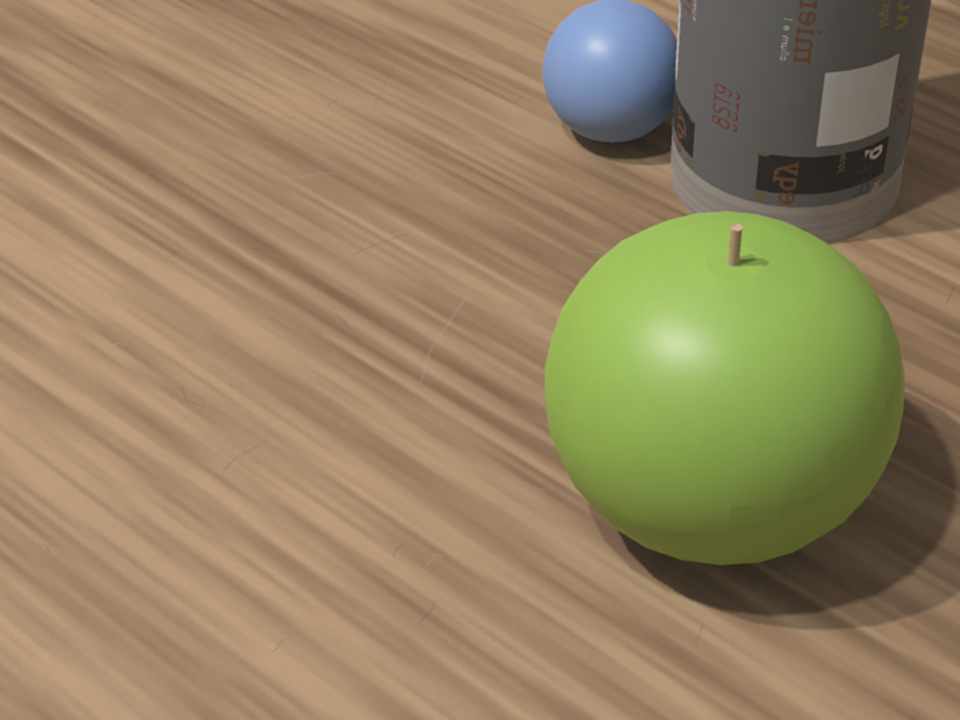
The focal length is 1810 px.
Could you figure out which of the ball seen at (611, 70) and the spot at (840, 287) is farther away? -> The ball seen at (611, 70)
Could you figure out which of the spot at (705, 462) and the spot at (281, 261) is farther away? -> The spot at (281, 261)
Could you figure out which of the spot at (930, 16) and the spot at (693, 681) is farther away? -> The spot at (930, 16)
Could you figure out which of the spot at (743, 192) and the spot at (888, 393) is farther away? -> The spot at (743, 192)
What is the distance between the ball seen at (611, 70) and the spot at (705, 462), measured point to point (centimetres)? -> About 17.6 cm
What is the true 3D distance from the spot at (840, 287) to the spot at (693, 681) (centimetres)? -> About 9.5 cm
